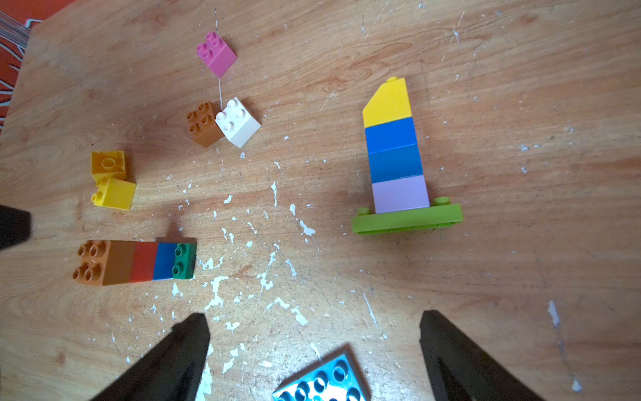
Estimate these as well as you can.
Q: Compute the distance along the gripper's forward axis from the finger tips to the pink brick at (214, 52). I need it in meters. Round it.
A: 0.23 meters.
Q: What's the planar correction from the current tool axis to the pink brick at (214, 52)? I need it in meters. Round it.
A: Left 0.11 meters, then up 0.11 meters.
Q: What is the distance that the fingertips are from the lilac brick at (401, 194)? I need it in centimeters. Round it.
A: 9 centimeters.
